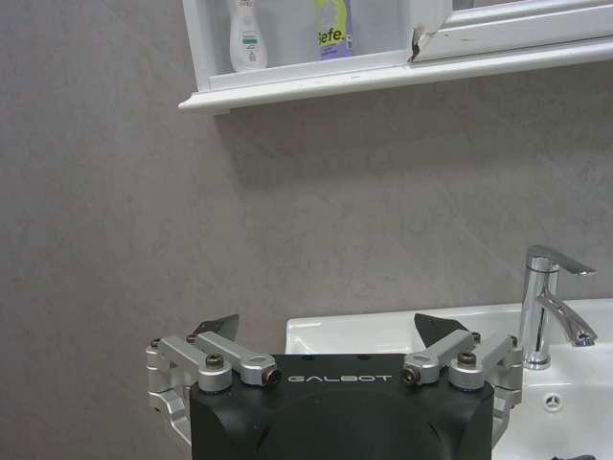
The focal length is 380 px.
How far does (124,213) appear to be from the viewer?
66.0 cm

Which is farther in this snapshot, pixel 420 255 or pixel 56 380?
pixel 56 380

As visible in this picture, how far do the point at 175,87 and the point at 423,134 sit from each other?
15.61 inches

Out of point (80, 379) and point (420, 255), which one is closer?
point (420, 255)

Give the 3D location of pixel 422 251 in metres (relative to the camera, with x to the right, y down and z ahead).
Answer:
(0.192, 0.029, 0.628)

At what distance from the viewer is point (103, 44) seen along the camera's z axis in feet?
1.924

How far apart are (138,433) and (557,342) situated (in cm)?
83.5

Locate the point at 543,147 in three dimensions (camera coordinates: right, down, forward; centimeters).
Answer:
(35.7, -13.2, 56.5)

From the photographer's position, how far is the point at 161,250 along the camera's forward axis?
26.49 inches

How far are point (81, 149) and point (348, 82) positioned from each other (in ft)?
1.552

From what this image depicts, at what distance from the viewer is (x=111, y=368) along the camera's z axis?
29.69 inches

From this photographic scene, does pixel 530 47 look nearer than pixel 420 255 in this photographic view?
Yes

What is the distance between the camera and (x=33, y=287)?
0.719m

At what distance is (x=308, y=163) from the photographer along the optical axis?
0.605m

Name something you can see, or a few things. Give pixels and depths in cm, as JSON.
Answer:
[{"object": "tap", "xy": [544, 305], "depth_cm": 52.5}]

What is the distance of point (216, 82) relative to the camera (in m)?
0.493

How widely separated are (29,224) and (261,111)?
1.586ft

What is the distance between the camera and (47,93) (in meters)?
0.615
